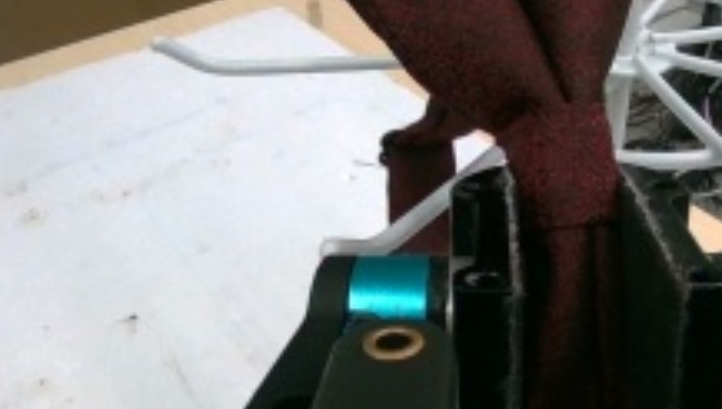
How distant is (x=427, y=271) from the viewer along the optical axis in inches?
3.30

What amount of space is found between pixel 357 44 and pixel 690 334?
603mm

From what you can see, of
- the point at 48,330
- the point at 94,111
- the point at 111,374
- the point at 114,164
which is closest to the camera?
the point at 111,374

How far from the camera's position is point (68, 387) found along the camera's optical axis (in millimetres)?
377

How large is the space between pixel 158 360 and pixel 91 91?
301 millimetres

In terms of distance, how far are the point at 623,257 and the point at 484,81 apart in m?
0.031

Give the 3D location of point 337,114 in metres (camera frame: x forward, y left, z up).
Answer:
(0.545, 0.015, 0.067)

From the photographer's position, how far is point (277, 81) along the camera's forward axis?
59.3 cm

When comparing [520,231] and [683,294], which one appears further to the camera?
[520,231]

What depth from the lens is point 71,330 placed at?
1.331 feet

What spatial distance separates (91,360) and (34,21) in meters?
1.821

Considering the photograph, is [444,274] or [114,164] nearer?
[444,274]

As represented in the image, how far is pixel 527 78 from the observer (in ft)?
0.320

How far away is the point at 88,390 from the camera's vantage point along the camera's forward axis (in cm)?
37.4

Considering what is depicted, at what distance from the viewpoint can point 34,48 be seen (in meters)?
2.017

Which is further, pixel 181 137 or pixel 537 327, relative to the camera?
pixel 181 137

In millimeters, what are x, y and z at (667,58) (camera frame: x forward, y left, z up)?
(163, -73, 35)

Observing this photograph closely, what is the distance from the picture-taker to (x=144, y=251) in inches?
17.69

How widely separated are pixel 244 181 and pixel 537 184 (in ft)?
1.344

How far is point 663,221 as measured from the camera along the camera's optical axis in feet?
0.277

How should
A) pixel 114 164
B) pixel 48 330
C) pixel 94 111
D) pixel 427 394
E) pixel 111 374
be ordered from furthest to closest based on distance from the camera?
pixel 94 111
pixel 114 164
pixel 48 330
pixel 111 374
pixel 427 394

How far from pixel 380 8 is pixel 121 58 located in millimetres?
598

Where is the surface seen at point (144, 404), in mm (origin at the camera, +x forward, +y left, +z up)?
(363, 100, -94)
